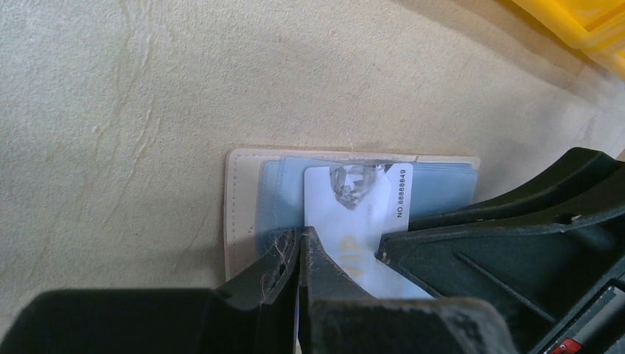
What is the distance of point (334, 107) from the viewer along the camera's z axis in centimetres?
14.6

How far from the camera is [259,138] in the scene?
0.133 metres

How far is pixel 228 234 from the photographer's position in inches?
5.52

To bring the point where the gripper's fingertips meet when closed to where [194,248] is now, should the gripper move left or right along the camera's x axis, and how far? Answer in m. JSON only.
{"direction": "left", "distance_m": 0.045}

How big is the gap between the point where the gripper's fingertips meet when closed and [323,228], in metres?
0.011

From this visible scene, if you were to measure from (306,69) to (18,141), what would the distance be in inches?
4.01

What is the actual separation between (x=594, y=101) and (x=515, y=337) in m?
0.218

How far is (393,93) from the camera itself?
0.520 feet

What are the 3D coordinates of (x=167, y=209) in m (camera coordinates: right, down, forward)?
(-0.059, 0.011, 0.125)

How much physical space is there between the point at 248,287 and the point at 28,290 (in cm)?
9.4

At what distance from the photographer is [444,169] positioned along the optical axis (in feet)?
0.614

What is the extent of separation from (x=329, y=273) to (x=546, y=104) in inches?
8.82

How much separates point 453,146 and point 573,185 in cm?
6.2

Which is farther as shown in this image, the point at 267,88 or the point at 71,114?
the point at 267,88

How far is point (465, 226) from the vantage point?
14.7 cm

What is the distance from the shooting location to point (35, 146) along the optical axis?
0.100 meters

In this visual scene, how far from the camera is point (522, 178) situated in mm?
238

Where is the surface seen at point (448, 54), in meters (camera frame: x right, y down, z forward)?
(0.070, -0.066, 0.167)

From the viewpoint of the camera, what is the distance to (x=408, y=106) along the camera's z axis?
0.166 m

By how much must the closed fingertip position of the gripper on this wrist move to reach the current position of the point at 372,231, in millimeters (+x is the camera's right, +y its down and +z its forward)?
(35, 0, 9)

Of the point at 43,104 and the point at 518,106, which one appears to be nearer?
the point at 43,104

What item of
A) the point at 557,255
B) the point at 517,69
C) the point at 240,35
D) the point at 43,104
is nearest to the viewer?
the point at 43,104

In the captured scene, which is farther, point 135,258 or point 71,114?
point 135,258

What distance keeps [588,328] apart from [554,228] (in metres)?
0.045

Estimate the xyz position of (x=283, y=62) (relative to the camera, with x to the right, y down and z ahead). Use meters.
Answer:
(-0.014, -0.048, 0.128)

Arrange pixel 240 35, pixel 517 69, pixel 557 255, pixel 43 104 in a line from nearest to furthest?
pixel 43 104 < pixel 240 35 < pixel 557 255 < pixel 517 69

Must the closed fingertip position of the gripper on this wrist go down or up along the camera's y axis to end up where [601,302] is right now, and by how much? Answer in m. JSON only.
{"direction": "down", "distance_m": 0.025}
